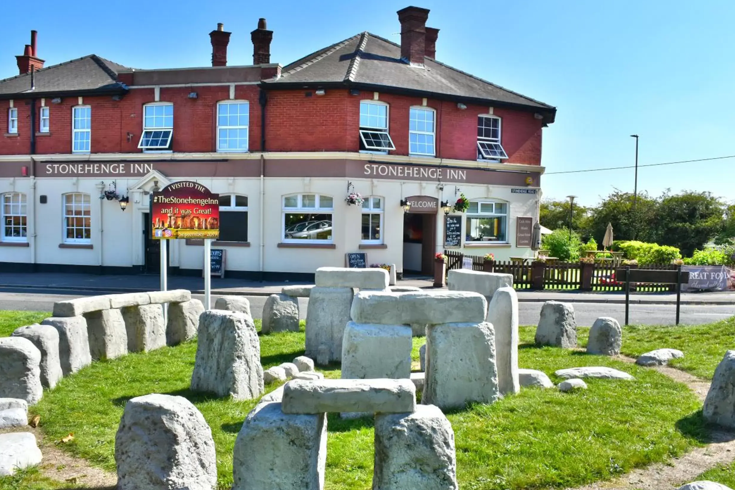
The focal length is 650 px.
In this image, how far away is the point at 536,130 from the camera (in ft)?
81.8

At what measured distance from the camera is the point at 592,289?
67.5 feet

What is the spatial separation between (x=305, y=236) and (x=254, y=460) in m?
17.8

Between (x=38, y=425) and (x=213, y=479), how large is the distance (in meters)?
2.53

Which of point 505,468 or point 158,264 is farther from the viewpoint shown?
point 158,264

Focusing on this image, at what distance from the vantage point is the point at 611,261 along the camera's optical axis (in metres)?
22.4

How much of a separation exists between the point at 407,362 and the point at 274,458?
271cm

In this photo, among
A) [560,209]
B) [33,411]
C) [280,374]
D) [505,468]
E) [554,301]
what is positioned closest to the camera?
[505,468]

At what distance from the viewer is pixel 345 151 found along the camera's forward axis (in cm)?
2146

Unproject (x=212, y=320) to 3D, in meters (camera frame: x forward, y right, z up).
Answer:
(7.52, -1.81, -0.89)

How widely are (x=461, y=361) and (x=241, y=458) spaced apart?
10.2ft

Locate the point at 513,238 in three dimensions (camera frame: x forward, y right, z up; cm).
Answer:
(2429, 546, 24)

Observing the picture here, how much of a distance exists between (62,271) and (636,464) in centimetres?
2273

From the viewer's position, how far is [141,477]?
465 cm

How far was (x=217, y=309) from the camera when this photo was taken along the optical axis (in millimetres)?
10415

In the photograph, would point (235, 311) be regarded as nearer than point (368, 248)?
Yes

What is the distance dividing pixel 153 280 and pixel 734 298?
60.2 feet

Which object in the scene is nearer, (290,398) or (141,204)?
(290,398)

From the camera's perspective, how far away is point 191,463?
478 centimetres

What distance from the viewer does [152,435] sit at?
15.3 ft

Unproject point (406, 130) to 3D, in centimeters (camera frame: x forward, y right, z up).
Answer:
(2246, 135, 394)

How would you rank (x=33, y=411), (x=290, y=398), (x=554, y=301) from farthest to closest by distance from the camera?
1. (x=554, y=301)
2. (x=33, y=411)
3. (x=290, y=398)

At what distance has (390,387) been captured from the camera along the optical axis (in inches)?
178
